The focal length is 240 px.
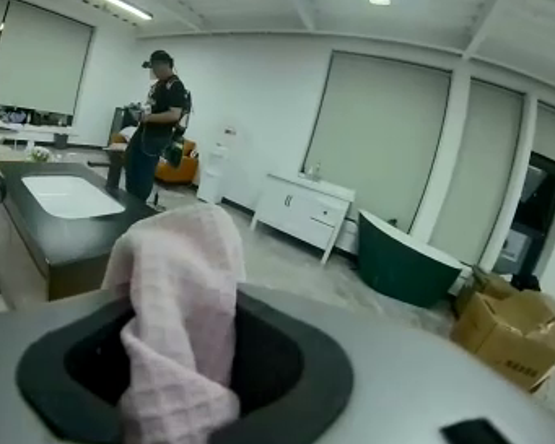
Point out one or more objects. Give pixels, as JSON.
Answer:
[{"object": "person", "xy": [157, 139]}, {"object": "cloth", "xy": [191, 252]}]

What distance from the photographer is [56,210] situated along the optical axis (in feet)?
1.850

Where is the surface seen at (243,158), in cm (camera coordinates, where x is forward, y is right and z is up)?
(363.4, -48.9, 95.0)

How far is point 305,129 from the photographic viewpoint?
10.803ft

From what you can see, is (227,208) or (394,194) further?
(227,208)

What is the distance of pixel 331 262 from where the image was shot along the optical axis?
3073mm

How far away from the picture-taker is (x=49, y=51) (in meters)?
2.361

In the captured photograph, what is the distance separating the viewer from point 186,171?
12.375 feet

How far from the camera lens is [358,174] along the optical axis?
325.9 cm

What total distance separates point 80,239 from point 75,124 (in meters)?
4.946

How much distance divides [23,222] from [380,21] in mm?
3640

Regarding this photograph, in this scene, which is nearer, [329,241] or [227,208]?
[329,241]

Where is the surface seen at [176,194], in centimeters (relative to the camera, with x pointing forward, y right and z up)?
(342.8, -147.5, 38.0)

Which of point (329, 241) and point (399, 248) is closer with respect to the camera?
point (399, 248)

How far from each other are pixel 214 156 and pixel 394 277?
269.2 centimetres

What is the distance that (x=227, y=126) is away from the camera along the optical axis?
3607 millimetres

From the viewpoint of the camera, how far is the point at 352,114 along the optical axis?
3.107m

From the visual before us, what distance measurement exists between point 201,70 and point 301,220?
2.997 metres
